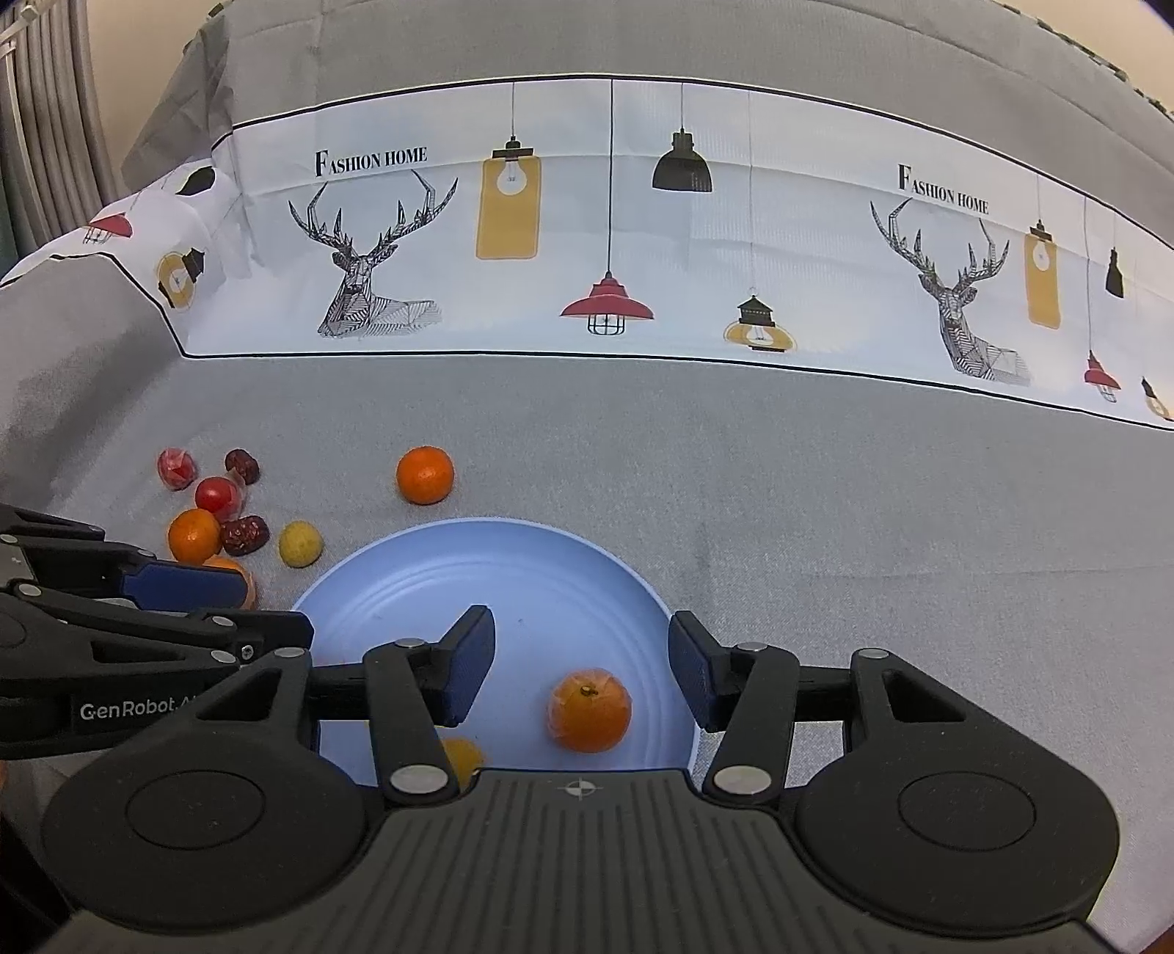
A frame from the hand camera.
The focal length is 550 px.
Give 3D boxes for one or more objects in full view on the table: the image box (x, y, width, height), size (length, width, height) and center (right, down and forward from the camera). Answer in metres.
- yellow-green round fruit: [278, 520, 46, 48], [0.024, 0.022, 0.017], [-0.167, 0.041, 0.290] m

